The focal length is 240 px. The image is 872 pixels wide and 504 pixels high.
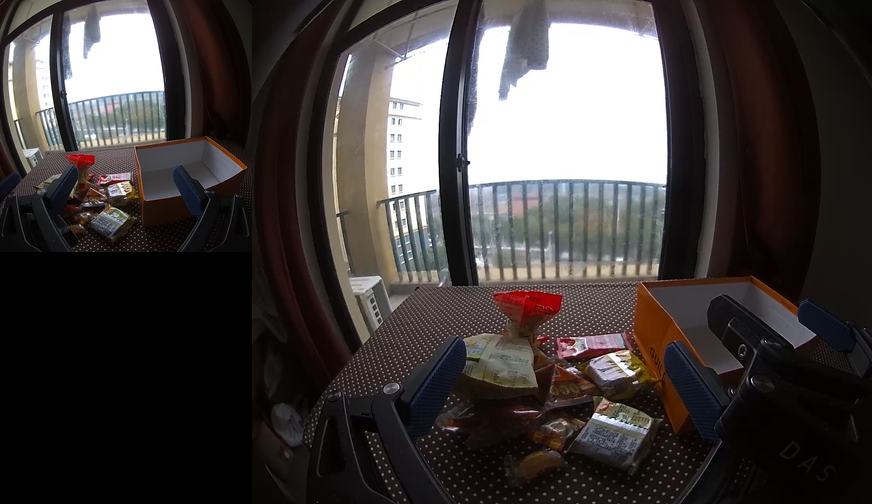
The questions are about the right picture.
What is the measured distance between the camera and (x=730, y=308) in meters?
0.084

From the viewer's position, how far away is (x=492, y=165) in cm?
71.6

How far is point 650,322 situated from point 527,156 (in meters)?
0.637

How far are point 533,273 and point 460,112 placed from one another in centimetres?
64.2

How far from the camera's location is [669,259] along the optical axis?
31.32 inches

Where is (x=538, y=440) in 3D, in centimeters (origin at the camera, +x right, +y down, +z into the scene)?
(-2.9, 20.1, 21.4)

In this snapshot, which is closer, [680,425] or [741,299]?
[680,425]

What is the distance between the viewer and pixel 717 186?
57.1cm

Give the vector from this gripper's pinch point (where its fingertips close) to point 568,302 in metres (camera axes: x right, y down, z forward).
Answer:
(0.012, 0.059, 0.452)

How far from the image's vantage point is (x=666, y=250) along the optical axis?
2.560ft

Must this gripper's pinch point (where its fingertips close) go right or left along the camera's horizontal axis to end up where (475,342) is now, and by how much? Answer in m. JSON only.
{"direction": "left", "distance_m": 0.119}

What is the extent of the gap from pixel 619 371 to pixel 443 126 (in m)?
0.791

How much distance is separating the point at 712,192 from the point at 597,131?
16.35 inches

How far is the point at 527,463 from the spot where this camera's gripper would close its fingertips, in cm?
18.9

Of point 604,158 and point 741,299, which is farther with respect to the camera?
point 604,158

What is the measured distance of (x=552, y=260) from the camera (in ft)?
2.929

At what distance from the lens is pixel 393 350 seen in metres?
0.371

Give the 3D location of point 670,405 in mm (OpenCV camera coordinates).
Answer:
(139, 186, 250)

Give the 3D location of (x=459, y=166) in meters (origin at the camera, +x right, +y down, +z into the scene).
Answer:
(-0.334, -0.309, 0.657)

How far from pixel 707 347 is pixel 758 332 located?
1.270ft

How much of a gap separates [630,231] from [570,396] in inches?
27.69

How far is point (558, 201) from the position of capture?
80.4 cm

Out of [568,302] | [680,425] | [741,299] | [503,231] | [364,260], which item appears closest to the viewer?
[680,425]

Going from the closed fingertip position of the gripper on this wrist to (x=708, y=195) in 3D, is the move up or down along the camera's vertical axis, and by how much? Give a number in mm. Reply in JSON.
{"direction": "up", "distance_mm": 250}

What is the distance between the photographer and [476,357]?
0.258 metres

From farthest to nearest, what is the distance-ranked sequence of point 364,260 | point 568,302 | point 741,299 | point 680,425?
point 364,260 > point 568,302 > point 741,299 > point 680,425

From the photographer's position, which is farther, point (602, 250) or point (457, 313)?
point (602, 250)
